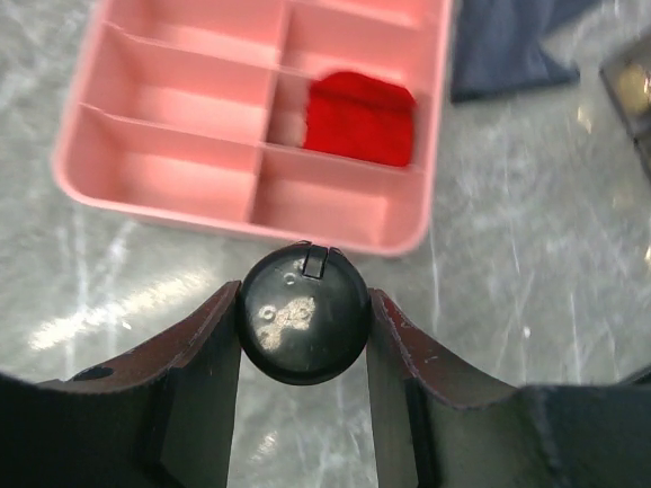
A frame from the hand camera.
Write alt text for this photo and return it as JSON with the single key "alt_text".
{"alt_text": "Gripper holding a glossy dark rounded object near a pink divided tray"}
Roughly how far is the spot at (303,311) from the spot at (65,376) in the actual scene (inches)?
10.9 inches
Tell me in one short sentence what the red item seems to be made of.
It seems to be made of soft fabric.
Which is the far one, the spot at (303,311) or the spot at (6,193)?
the spot at (6,193)
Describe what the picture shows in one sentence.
Two gripper fingers hold a shiny, dark, rounded object with a notch in it over a scuffed gray surface, with a pink compartment tray behind it and dark cloth nearby.
